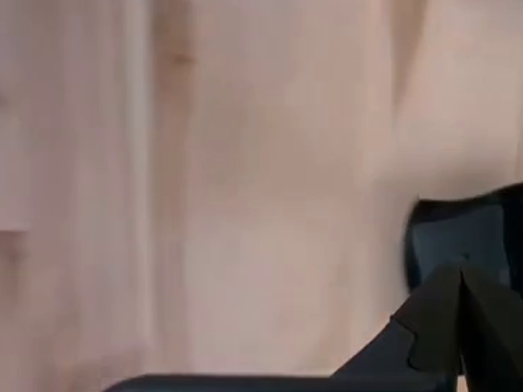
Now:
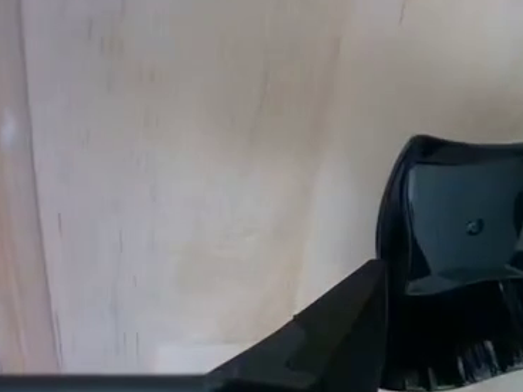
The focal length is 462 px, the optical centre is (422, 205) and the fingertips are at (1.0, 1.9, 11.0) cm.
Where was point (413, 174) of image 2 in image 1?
[415, 232]
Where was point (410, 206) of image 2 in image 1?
[417, 258]
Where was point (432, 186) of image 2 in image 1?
[432, 238]
